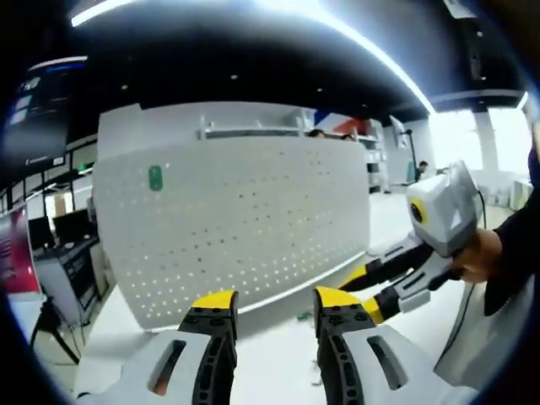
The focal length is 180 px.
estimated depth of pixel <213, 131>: 79 in
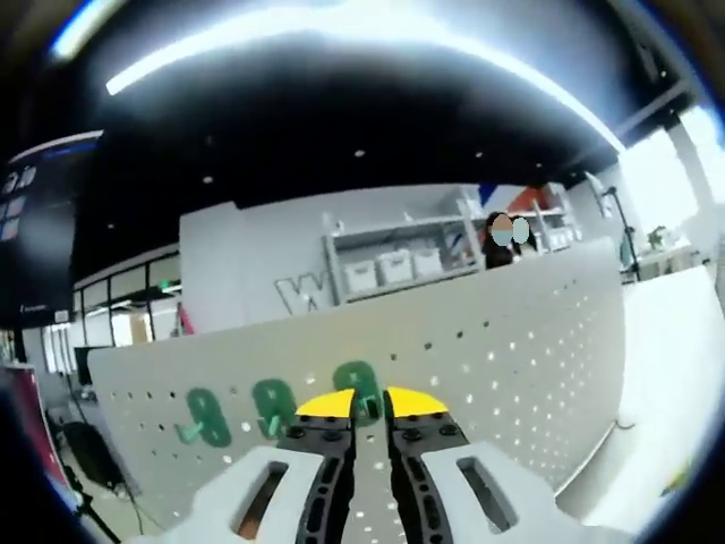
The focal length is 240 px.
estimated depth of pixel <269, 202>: 104 in
